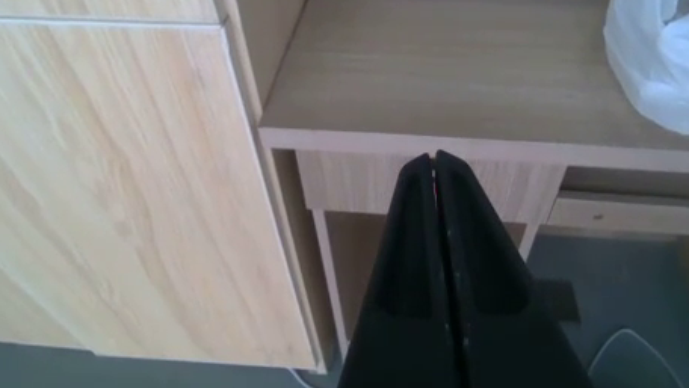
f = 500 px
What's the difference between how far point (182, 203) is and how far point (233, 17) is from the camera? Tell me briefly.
The depth of point (182, 203) exceeds that of point (233, 17) by 16 centimetres.
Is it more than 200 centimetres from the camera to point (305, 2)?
No.
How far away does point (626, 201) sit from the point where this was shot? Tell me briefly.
Along the camera's viewing axis, point (626, 201) is 51 centimetres out.
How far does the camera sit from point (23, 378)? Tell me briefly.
From the lens, point (23, 378) is about 102 centimetres away.
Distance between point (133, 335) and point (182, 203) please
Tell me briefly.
The estimated distance from point (182, 203) to point (133, 335) is 42 centimetres.
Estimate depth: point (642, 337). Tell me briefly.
Point (642, 337) lies at roughly 97 centimetres from the camera.
